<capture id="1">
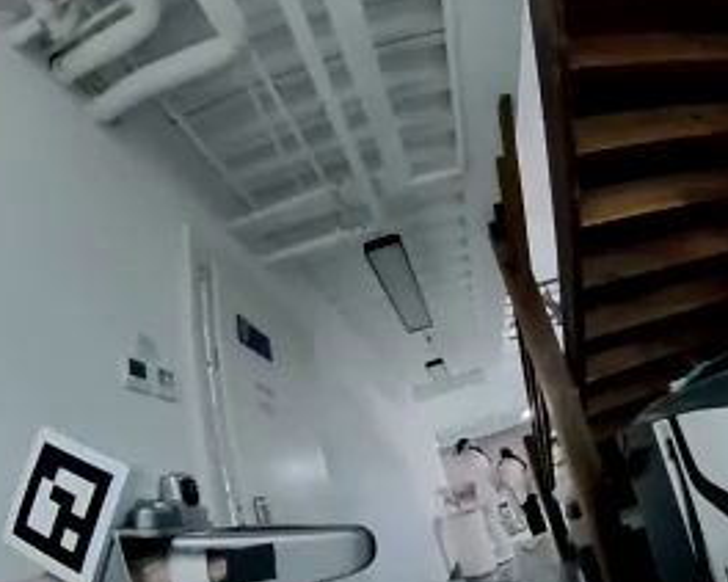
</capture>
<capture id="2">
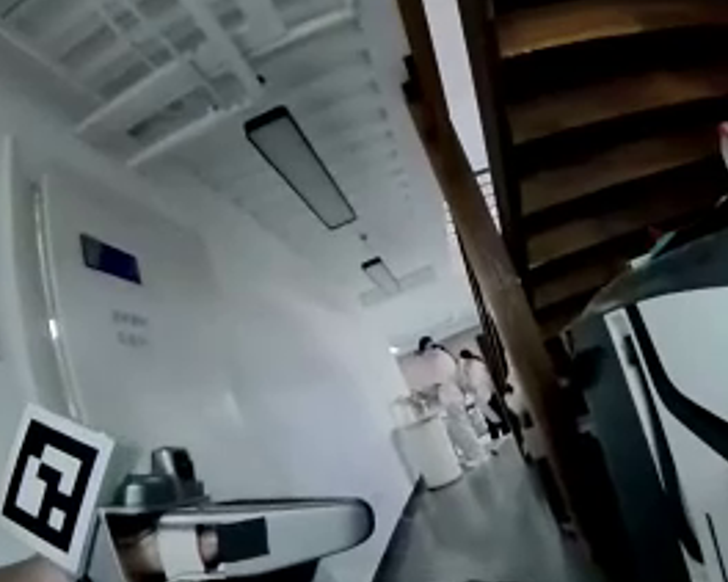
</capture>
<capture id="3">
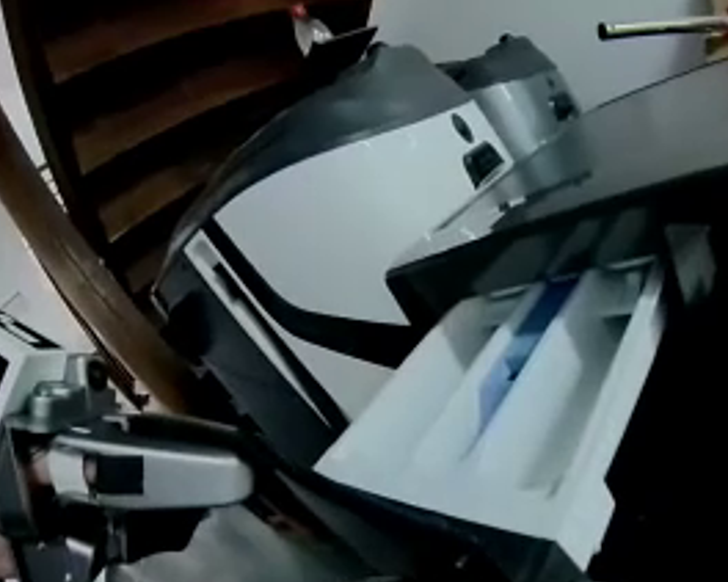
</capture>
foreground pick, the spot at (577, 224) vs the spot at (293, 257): The spot at (577, 224)
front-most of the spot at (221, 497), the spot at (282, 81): The spot at (221, 497)
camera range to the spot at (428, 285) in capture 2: 15.9 feet
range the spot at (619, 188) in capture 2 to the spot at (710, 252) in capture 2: 3.7 feet
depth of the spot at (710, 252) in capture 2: 1.7 feet
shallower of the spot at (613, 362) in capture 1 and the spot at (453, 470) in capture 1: The spot at (613, 362) in capture 1
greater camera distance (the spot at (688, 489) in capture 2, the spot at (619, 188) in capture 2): The spot at (619, 188) in capture 2
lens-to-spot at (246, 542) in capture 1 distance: 0.7 feet
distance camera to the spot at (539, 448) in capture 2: 5.6 feet
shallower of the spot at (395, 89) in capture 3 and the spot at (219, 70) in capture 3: The spot at (395, 89) in capture 3
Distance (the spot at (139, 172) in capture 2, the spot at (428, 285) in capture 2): 11.4 feet
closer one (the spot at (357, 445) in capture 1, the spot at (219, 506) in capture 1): The spot at (219, 506) in capture 1
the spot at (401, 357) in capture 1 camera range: 14.0 feet
